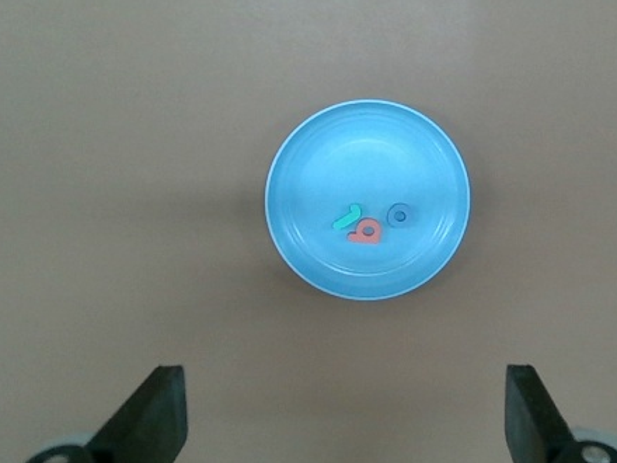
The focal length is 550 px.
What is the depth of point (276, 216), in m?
0.524
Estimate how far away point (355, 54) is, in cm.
52.5
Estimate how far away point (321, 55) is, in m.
0.523
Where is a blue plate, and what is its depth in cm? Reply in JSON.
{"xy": [366, 190], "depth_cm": 54.0}
